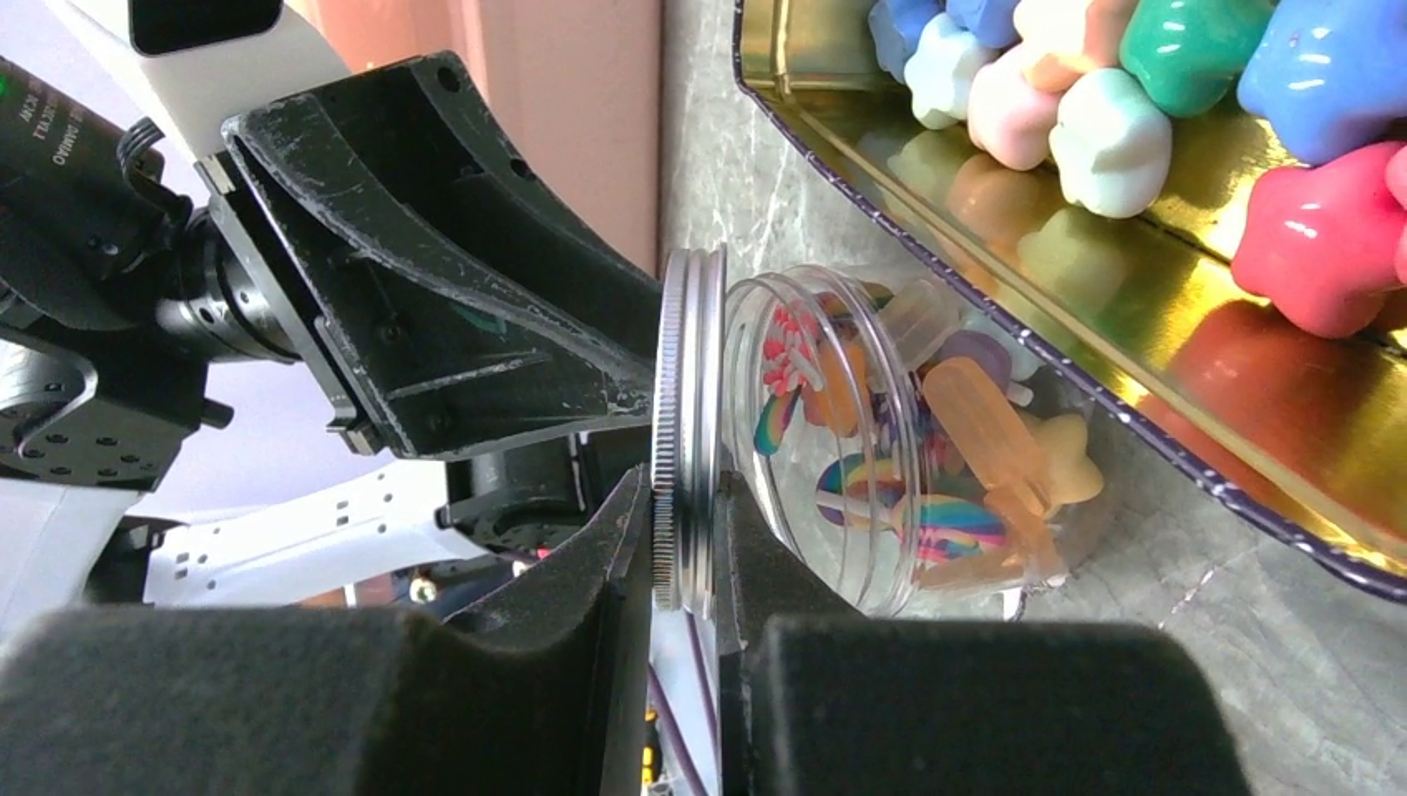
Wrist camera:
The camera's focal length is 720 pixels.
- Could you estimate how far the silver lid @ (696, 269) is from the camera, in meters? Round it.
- 0.14 meters or so.
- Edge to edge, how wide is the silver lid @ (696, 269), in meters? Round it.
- Somewhere near 0.01 meters.
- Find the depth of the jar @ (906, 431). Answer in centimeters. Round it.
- Maybe 15 centimeters.
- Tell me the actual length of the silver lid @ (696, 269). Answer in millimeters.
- I make the silver lid @ (696, 269) about 70 millimeters.
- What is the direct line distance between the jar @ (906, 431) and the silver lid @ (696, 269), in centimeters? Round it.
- That's roughly 5 centimeters.
